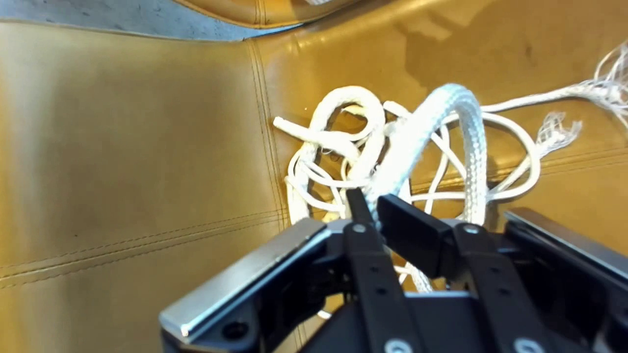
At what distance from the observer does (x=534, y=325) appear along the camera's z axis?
7.5 cm

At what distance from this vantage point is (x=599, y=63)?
1.033 feet

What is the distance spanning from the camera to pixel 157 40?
1.083 ft

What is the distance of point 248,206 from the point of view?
0.400m

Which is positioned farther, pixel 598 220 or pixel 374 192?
pixel 598 220

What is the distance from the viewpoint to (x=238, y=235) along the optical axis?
38.5 cm

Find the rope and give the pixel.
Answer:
(454,95)

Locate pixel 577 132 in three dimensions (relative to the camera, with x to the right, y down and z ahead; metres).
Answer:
(0.237, -0.040, 0.324)

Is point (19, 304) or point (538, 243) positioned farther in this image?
point (19, 304)

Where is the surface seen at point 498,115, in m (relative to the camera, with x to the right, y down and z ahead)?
(0.180, -0.059, 0.349)

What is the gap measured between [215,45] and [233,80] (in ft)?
0.130

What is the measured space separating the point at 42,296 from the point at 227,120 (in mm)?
221

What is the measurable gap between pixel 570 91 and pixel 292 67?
28.1 centimetres

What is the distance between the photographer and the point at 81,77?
27.6cm

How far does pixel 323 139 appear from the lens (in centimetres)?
40.8

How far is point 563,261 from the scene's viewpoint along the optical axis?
10.7 cm

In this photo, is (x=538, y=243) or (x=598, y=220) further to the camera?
(x=598, y=220)

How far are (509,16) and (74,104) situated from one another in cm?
38.6
